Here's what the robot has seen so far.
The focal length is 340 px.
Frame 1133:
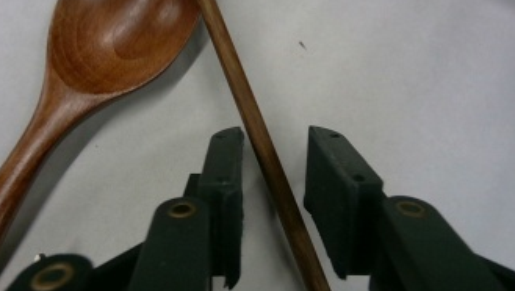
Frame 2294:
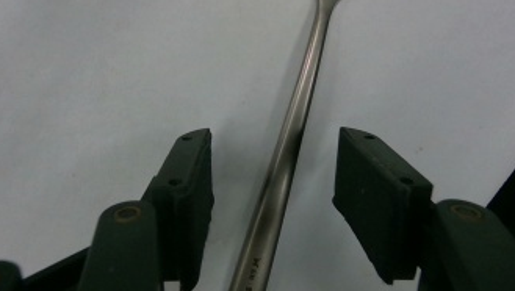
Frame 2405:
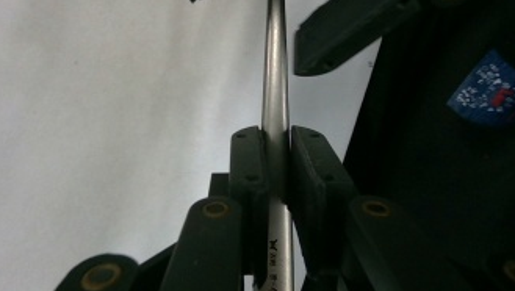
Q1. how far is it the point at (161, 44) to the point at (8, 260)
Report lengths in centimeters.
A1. Approximately 12.4cm.

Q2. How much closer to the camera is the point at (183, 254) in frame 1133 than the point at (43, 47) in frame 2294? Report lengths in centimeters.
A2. 5.3cm.

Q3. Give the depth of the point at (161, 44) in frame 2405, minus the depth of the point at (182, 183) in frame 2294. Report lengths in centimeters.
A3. 9.1cm.

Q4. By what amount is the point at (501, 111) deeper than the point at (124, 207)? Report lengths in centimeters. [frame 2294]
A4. Approximately 6.0cm.

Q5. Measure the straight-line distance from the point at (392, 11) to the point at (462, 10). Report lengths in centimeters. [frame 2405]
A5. Approximately 15.4cm.

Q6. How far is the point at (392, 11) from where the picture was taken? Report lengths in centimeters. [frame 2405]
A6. Approximately 9.4cm.

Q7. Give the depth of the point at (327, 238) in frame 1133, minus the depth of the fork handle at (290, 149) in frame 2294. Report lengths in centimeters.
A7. -3.4cm.

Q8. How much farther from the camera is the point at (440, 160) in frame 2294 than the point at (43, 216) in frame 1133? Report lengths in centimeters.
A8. 2.7cm.

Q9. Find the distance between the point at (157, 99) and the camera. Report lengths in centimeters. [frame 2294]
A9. Approximately 11.4cm.

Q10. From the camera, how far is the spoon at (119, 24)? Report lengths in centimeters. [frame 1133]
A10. Approximately 9.9cm.

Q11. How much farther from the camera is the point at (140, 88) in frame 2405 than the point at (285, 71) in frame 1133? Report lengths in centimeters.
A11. 3.9cm.

